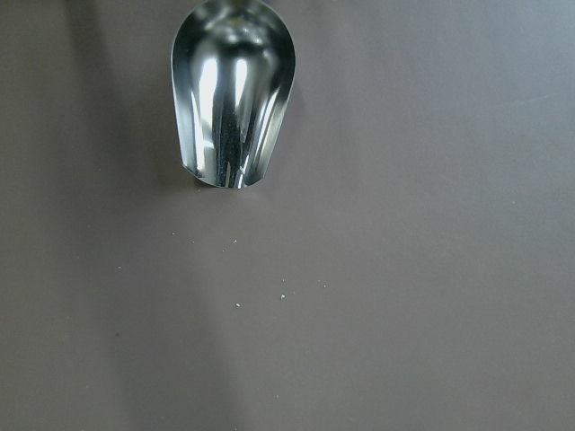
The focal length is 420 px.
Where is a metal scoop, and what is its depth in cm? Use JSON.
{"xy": [232, 98], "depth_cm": 33.6}
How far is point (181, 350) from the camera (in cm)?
35.9
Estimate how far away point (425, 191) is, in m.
0.36
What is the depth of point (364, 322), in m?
0.36
